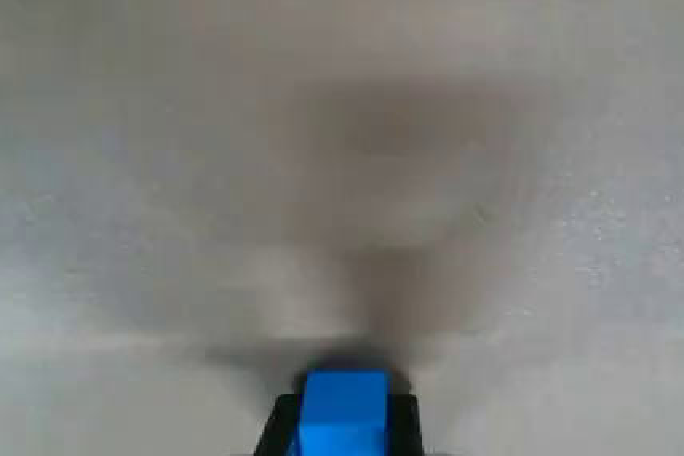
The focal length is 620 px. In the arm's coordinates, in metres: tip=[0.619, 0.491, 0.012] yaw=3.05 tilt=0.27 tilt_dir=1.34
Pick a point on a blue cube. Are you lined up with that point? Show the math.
Blue cube: pixel (345, 436)
Spot straight below the gripper: (351, 421)
Error right in the picture ≈ 0.001 m
Error up in the picture ≈ 0.014 m, ignoring height (the point only appears below the landing spot because of the viewpoint)
Picture right, in the arm's axes = (cos(yaw), sin(yaw)) = (cos(3.05), sin(3.05)) = (-0.996, 0.091)
Picture up, in the arm's axes = (-sin(yaw), cos(yaw)) = (-0.091, -0.996)
Move = error right · picture right + error up · picture up = 0.001 · (-0.996, 0.091) + 0.014 · (-0.091, -0.996) = (-0.002, -0.014) m
Target = tip + move = (0.619, 0.491) + (-0.002, -0.014) = (0.617, 0.477) m
Length of the move = √((-0.002)² + (-0.014)²) = 0.014 m
Lined up (within 0.02 m)? 0.014 < 0.02, so yes
